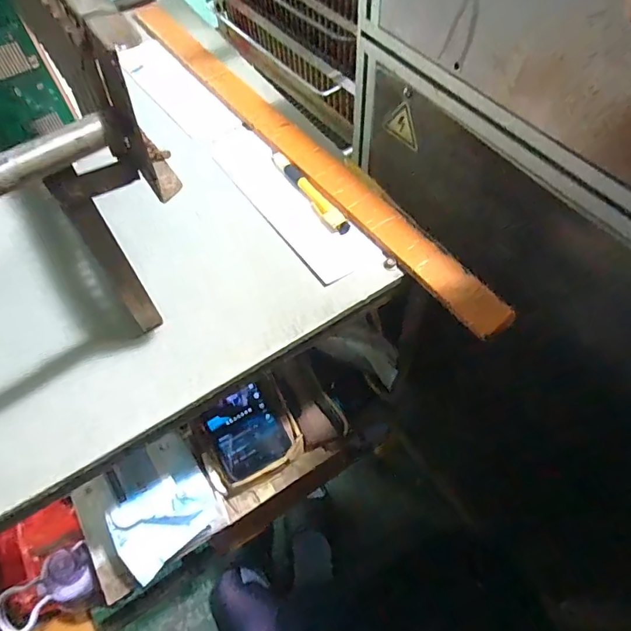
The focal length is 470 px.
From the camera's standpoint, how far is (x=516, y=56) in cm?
31.6

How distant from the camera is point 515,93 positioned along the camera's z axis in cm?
33.2

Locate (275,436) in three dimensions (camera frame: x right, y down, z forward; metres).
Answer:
(-0.045, 0.137, 0.527)

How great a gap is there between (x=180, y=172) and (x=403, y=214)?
0.737ft

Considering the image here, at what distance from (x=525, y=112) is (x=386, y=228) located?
0.130 m

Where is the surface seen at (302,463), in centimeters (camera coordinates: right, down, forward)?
(-1.5, 17.4, 54.6)

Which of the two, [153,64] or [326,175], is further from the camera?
[153,64]

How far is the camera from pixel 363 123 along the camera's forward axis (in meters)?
0.508

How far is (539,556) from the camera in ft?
1.700

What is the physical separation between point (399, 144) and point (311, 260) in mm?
178

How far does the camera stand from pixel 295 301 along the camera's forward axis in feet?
1.228

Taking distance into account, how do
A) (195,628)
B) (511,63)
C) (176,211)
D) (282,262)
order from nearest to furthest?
(511,63) < (282,262) < (176,211) < (195,628)

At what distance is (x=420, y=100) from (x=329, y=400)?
337 millimetres

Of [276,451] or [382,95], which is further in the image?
[276,451]

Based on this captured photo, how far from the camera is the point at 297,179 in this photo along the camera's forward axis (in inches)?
17.18

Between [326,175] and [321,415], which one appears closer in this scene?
[326,175]

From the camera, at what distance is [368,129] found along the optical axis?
0.504 m

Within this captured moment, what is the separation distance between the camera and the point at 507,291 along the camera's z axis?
0.460 metres

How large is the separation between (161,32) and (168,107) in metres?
0.134

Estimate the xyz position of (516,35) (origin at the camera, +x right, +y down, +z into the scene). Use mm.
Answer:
(134, -185, 309)

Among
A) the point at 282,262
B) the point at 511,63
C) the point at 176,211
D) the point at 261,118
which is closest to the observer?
the point at 511,63

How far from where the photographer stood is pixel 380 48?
1.394 ft

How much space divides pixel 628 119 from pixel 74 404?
1.369 ft
